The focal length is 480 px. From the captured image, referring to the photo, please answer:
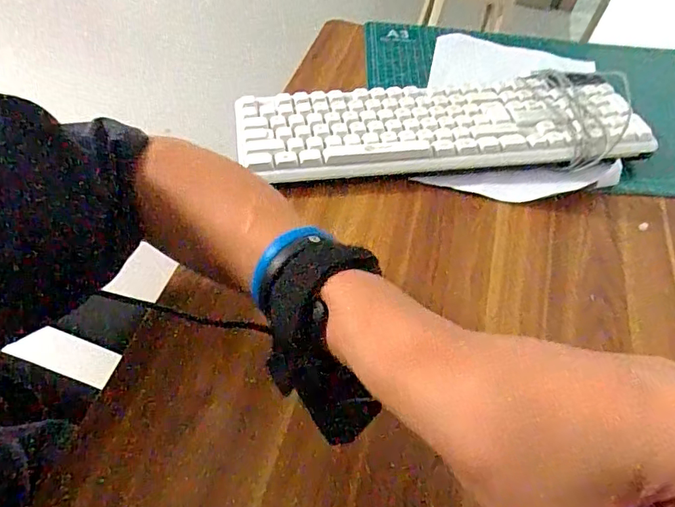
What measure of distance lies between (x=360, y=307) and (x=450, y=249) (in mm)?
254

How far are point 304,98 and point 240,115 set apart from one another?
0.073 meters

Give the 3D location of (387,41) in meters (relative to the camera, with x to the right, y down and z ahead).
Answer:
(0.064, -0.273, 0.617)

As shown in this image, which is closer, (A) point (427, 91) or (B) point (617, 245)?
(B) point (617, 245)

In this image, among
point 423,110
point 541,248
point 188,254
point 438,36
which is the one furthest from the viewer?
point 438,36

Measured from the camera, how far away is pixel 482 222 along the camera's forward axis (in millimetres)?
454

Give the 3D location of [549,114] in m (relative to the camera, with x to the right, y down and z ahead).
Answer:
(0.227, -0.148, 0.516)

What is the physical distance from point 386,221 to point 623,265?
8.89 inches

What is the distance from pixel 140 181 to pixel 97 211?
30 mm

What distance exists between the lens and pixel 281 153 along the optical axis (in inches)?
17.73

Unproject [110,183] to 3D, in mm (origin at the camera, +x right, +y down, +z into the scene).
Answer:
(-131, -40, 270)

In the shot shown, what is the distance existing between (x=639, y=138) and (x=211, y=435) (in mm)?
501

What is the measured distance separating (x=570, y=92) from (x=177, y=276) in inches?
18.44

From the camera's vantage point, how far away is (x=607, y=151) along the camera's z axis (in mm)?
487

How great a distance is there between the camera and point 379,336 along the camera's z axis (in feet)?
0.637

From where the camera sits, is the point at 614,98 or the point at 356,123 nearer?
the point at 356,123

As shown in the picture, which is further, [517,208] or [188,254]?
[517,208]

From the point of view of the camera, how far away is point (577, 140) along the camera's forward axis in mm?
495

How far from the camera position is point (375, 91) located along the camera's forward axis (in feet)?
1.713

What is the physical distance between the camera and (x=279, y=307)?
0.801ft

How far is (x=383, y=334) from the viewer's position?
194 mm

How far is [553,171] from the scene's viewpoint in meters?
0.491

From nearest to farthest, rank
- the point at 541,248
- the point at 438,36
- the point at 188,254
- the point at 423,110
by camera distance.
the point at 188,254 → the point at 541,248 → the point at 423,110 → the point at 438,36
